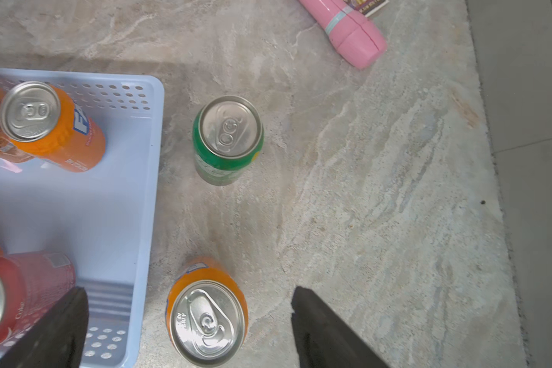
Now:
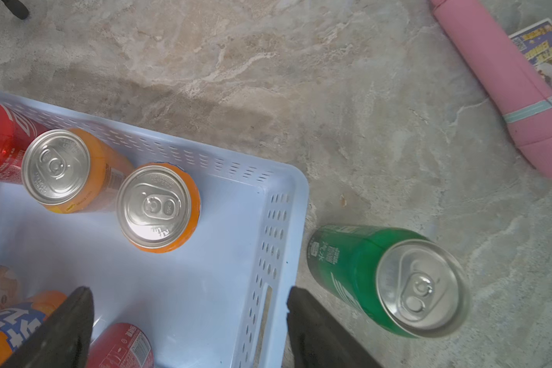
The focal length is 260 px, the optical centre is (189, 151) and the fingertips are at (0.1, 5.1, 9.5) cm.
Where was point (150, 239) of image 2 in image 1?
[28, 137]
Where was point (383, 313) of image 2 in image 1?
[206, 150]
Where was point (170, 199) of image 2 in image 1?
[43, 103]
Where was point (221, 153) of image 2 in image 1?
[95, 77]
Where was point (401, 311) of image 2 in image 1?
[218, 145]
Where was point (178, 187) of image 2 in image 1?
[49, 95]
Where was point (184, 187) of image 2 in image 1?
[55, 95]
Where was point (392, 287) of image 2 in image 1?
[211, 132]
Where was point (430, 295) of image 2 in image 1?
[235, 130]
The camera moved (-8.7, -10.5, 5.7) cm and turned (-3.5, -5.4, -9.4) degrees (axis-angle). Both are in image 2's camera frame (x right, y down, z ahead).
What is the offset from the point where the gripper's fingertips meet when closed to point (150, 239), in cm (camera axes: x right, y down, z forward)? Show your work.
Match in image 1: (28, 137)
Lens distortion: small
With the camera's turn undone = (28, 137) rotated by (3.5, 5.4, 9.4) degrees = (64, 99)
Shift in y = 99 - 239 = -140 px
Pixels from centre = 99 - 151 = -52 px
Depth = (focal length * move down - pixels from centre * move ahead) / shift = (260 * (-10.5) - (-52) * 5.7) / (-140) = (-2730 - (-296.4)) / (-140) = -2433.6 / (-140) = 17.4 cm
Right of the camera ≈ -2.6 cm
Down from the camera ≈ 5.5 cm
Offset = (right, down, depth) - fingertips = (-2.6, 5.5, 17.4) - (0.1, 5.1, 9.5) = (-2.7, 0.4, 7.9) cm
Between the fingers? no
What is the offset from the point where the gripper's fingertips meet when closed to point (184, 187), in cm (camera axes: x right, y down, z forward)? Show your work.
Match in image 1: (55, 95)
Lens distortion: small
With the camera's turn undone = (55, 95) rotated by (3.5, 5.4, 9.4) degrees = (94, 62)
Shift in y = 62 - 187 = -125 px
Pixels from centre = 62 - 151 = -89 px
Depth = (focal length * move down - pixels from centre * move ahead) / shift = (260 * (-10.5) - (-89) * 5.7) / (-125) = (-2730 - (-507.3)) / (-125) = -2222.7 / (-125) = 17.8 cm
Right of the camera ≈ -0.3 cm
Down from the camera ≈ 2.3 cm
Offset = (right, down, depth) - fingertips = (-0.3, 2.3, 17.8) - (0.1, 5.1, 9.5) = (-0.4, -2.8, 8.3) cm
Between the fingers? no
